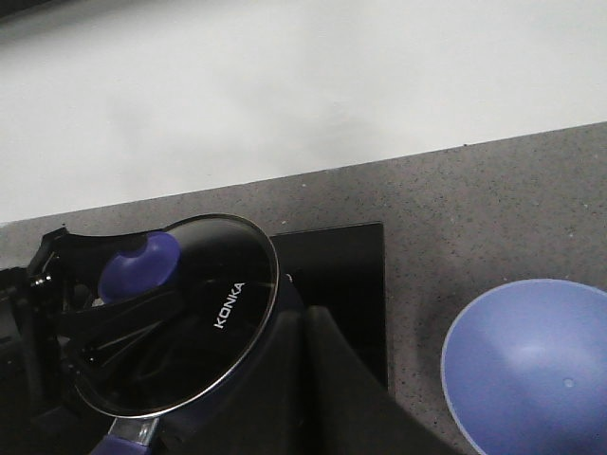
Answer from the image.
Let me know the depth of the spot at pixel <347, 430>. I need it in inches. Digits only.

2.6

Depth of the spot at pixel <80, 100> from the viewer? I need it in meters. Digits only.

0.547

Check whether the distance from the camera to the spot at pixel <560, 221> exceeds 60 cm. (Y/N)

N

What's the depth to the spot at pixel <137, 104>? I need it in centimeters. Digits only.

54.7

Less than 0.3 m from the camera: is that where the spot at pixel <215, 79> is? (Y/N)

N

